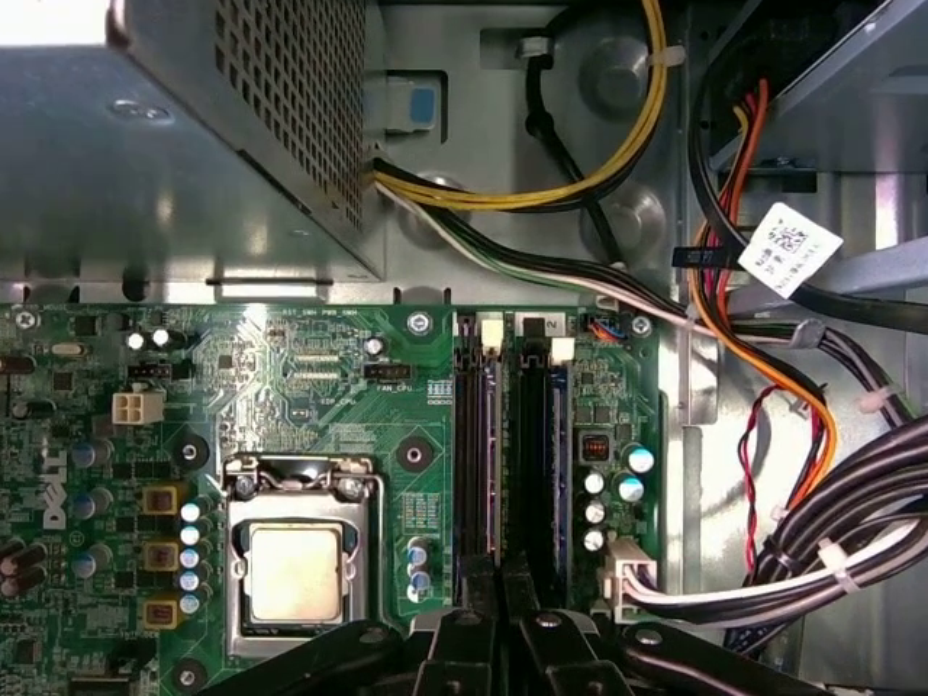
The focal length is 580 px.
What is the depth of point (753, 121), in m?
0.15
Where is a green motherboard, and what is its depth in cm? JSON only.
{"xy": [234, 482], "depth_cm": 18.7}
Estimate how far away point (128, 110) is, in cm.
6.2
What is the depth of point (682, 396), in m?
0.19
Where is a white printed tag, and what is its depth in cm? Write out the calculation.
Pixel: (790, 247)
Endpoints: (757, 229), (815, 270)
Apparent size = √((815 − 757)² + (270 − 229)²) = 71 px
True size ≈ 1.3 cm
Depth = focal length × true size / apparent size = 580 × 1.3 / 71 = 10.6 cm
